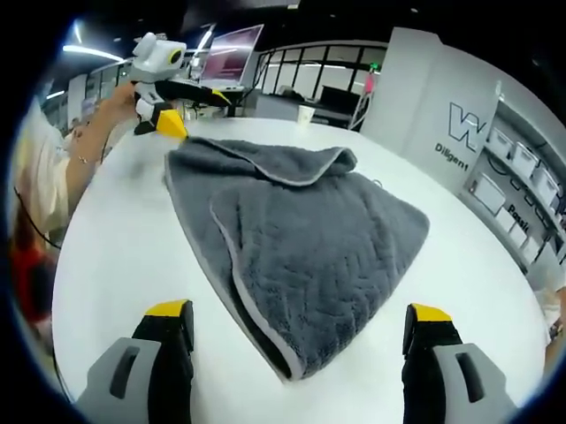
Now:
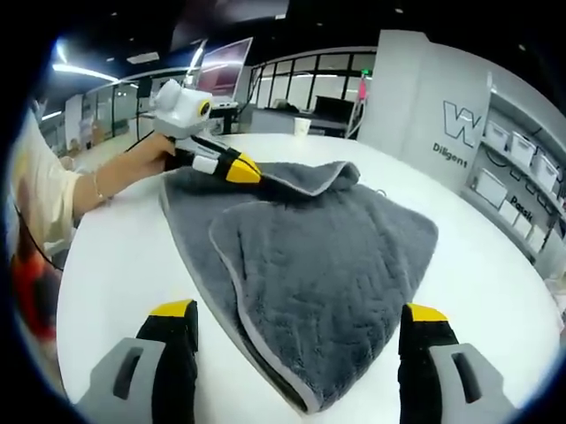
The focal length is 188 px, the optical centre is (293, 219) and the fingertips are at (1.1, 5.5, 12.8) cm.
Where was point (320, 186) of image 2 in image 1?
[317, 170]
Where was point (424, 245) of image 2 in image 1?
[414, 234]
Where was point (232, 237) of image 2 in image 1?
[230, 210]
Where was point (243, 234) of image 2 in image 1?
[241, 208]
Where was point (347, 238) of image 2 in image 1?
[339, 219]
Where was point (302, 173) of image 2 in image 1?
[301, 157]
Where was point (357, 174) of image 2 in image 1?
[354, 160]
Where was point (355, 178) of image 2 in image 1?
[352, 165]
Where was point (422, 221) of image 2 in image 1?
[414, 212]
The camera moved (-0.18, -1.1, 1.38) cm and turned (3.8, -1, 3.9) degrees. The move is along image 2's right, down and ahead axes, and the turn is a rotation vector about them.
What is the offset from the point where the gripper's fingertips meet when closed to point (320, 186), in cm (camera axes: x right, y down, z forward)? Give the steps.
Match in image 1: (317, 170)
Lens distortion: small
Without the rotation = (317, 170) rotated by (-3.8, 1, -3.9) degrees = (317, 181)
Parallax in y = 181 - 186 = -5 px, too small to triangulate
Estimated depth ≈ 26.9 cm
Right of the camera = (x - centre x) * depth / focal length = (320 - 293) * 26.9 / 188 = 3.9 cm
Down from the camera = (y - centre y) * depth / focal length = (186 - 219) * 26.9 / 188 = -4.7 cm
Offset = (right, down, depth) - fingertips = (3.9, -4.7, 26.9) - (1.1, 5.5, 12.8) = (2.8, -10.2, 14.1) cm
Between the fingers? no
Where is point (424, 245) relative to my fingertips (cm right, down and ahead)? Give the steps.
Match in image 1: (414, 234)
Lens distortion: too large to triangulate
Estimated depth ≈ 23.7 cm
Right of the camera ≈ 20.1 cm
Down from the camera ≈ 3.9 cm
Offset = (right, down, depth) - fingertips = (20.1, 3.9, 23.7) - (1.1, 5.5, 12.8) = (19.0, -1.6, 10.9) cm
Between the fingers? no
